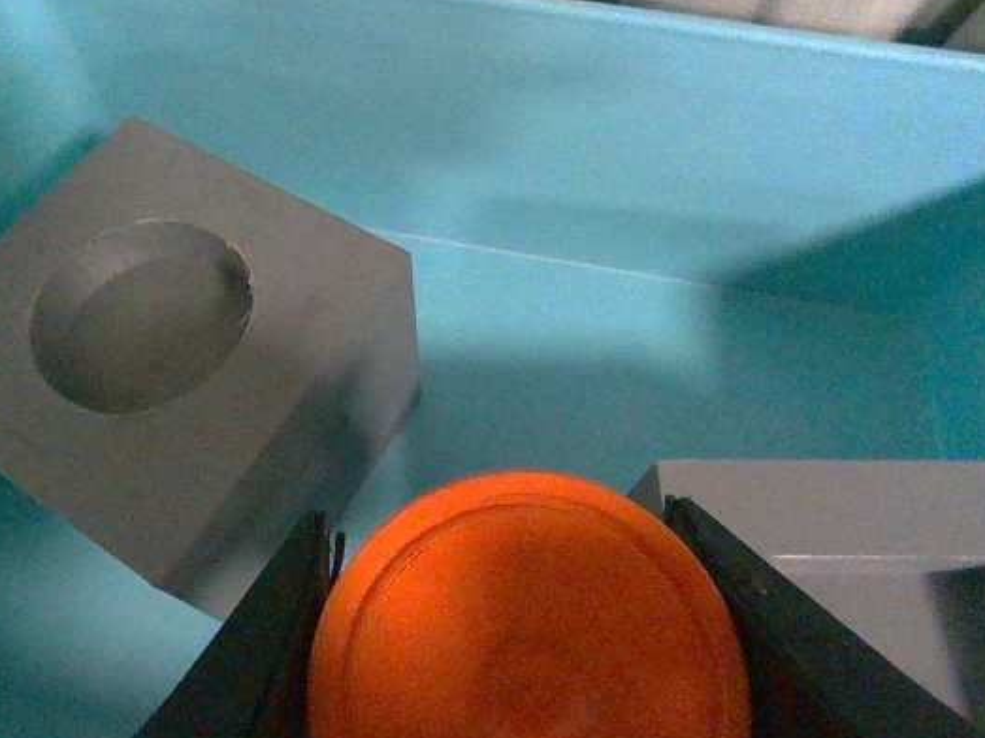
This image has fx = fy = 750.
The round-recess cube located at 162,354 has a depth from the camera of 18 cm.
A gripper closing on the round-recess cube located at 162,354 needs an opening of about 12 cm.
